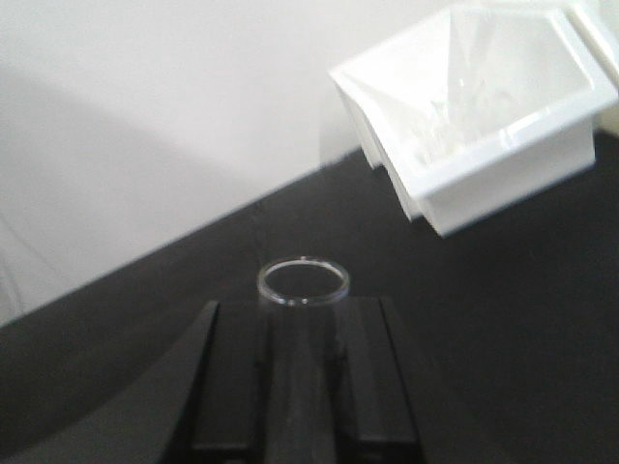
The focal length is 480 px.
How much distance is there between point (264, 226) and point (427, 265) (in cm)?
25.2

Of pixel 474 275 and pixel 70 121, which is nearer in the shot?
pixel 474 275

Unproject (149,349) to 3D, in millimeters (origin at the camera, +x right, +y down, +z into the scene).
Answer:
(-148, 132, 465)

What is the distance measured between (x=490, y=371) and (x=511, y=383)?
1.3 cm

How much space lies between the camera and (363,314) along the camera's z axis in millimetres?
102

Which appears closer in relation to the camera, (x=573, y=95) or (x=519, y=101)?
(x=573, y=95)

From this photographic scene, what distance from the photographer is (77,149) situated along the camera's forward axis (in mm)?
590

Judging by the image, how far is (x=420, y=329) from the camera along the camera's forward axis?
1.054 feet

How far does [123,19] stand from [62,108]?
12.9 cm

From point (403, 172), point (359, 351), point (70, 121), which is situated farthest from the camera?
point (70, 121)

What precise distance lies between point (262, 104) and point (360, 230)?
22.1cm

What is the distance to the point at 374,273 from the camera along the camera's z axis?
0.397m

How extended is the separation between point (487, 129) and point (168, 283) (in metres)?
0.393

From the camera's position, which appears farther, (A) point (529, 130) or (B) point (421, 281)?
(B) point (421, 281)

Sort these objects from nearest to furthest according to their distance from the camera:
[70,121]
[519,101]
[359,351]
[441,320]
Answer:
[359,351], [441,320], [519,101], [70,121]

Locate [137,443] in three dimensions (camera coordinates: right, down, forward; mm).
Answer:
(-21, 30, 63)

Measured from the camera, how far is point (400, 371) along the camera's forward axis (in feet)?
0.283

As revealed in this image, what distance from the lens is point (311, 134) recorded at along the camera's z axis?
0.608 m

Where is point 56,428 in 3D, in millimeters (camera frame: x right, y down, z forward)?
(-217, 191, 426)

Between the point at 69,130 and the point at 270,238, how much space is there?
279mm

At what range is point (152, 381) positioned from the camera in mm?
79

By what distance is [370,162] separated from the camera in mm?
565

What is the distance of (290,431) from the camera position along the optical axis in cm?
9.1
